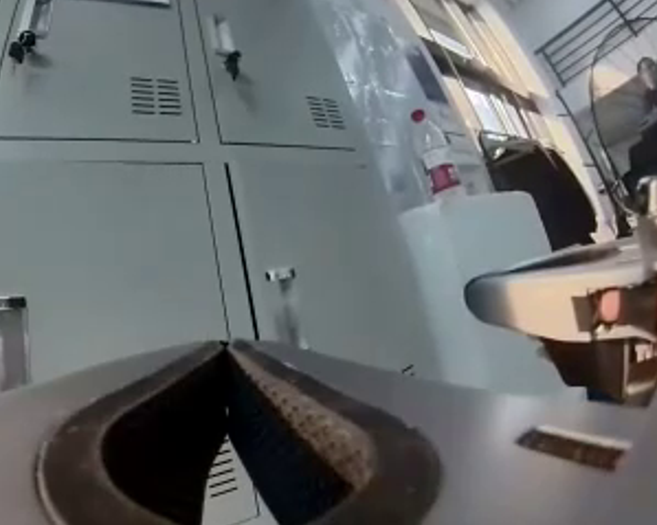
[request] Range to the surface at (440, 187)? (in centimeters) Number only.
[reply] 70.6
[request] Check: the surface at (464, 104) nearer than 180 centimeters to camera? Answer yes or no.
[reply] No
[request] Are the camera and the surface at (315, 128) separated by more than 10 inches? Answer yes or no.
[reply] Yes
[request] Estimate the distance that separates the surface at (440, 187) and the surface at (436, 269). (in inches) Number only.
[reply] 9.0
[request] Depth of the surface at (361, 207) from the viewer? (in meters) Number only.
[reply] 0.524
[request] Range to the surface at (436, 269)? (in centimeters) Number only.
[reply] 56.0
